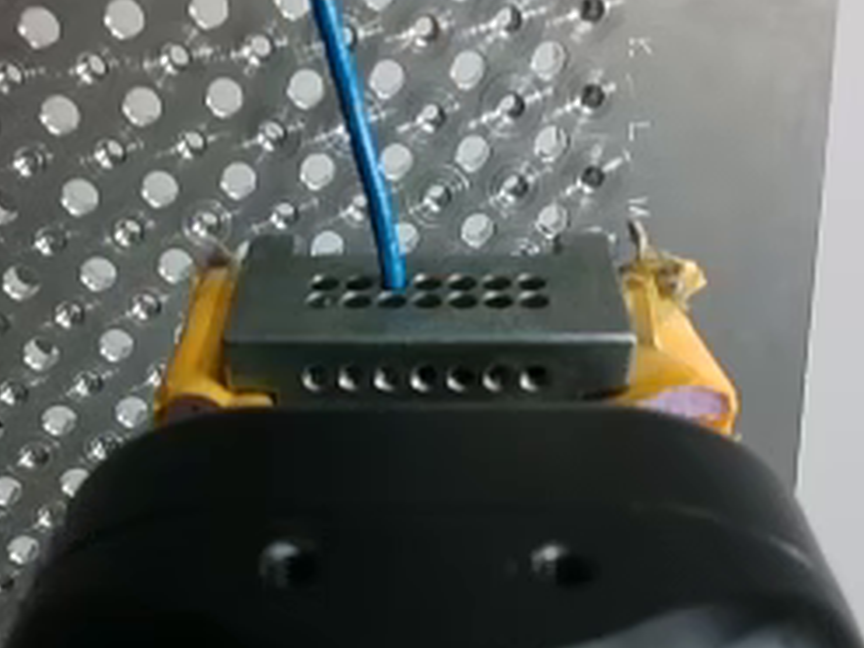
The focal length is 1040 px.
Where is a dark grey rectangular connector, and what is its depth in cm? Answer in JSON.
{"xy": [508, 327], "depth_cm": 12.3}
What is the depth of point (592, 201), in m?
0.279
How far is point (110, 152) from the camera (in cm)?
26.5
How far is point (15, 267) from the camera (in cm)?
27.6
